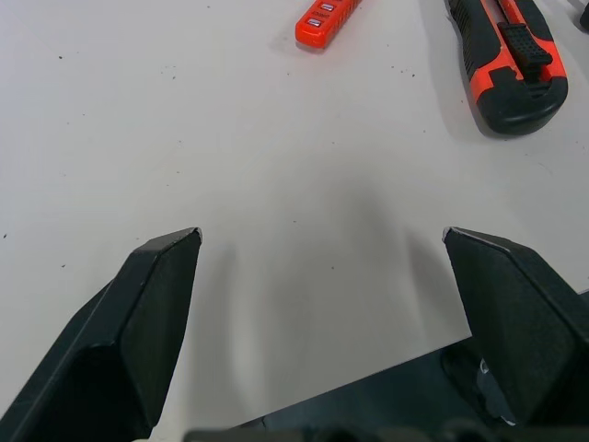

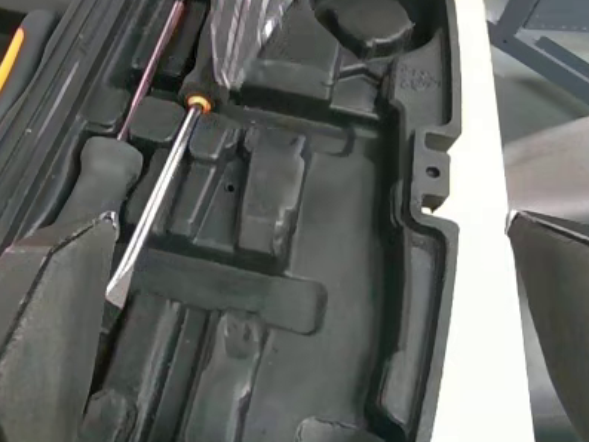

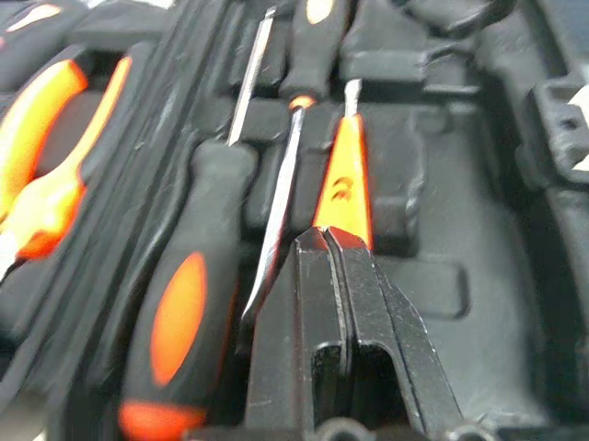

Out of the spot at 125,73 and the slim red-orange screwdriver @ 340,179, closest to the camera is the slim red-orange screwdriver @ 340,179.
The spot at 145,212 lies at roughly 112mm from the camera.
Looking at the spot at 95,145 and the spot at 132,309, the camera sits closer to the spot at 132,309.
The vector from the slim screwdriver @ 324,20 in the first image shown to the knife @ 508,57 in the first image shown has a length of 86mm.
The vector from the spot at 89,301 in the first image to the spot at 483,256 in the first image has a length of 82mm.
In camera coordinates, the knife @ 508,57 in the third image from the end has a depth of 156mm.
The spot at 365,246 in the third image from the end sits 143mm from the camera.
